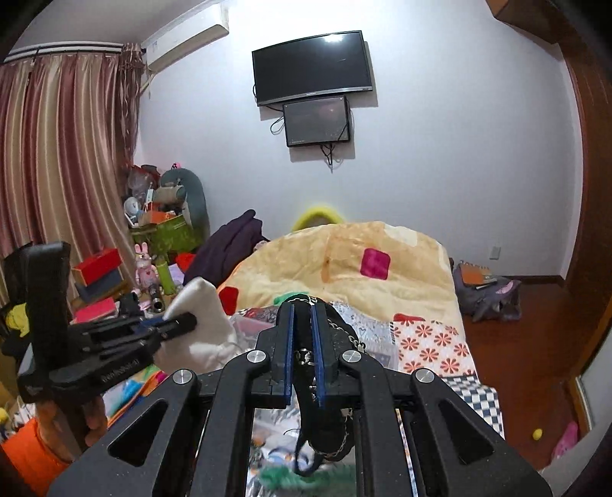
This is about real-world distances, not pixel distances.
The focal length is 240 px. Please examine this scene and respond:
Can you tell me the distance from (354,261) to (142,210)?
171.2cm

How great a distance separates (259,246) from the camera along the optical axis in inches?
38.04

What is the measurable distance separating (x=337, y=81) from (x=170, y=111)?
4.616 feet

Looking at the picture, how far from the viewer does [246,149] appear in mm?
1508

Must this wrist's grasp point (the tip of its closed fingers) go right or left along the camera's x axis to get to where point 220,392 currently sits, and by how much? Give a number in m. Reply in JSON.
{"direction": "left", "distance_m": 0.025}

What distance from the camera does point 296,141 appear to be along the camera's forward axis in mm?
1318

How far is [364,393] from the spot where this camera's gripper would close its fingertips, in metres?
0.071

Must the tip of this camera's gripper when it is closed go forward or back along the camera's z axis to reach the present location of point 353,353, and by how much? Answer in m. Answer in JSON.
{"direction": "back", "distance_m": 0.047}

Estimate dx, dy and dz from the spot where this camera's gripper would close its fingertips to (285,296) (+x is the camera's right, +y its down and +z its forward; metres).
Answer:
(-0.037, 0.079, 0.498)

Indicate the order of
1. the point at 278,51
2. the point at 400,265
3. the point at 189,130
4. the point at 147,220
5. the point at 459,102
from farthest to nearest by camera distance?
the point at 189,130 → the point at 147,220 → the point at 278,51 → the point at 459,102 → the point at 400,265

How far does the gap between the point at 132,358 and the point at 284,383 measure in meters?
0.111

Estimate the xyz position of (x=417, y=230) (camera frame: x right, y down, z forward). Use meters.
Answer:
(0.759, -0.149, 1.389)

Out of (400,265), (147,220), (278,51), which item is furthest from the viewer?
(147,220)

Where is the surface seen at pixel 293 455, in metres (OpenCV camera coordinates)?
(-0.006, 0.242, 0.206)

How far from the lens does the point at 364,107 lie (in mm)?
1178

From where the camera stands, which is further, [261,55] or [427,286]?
[261,55]

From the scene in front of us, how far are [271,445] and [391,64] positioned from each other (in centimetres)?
168.6

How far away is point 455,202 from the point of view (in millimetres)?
1229

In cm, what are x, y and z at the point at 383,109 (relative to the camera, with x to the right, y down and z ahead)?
(49.8, -85.4, 114.9)

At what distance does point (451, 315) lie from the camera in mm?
511

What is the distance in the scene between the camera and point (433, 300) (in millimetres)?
565

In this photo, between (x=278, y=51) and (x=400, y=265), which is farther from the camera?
(x=278, y=51)

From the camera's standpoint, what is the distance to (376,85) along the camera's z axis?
109.2 cm

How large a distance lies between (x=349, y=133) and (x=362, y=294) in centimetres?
103.1

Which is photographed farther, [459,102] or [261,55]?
[261,55]

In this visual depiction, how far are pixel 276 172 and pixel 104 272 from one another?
48.19 inches

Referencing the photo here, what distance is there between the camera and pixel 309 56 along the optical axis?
1.057 meters
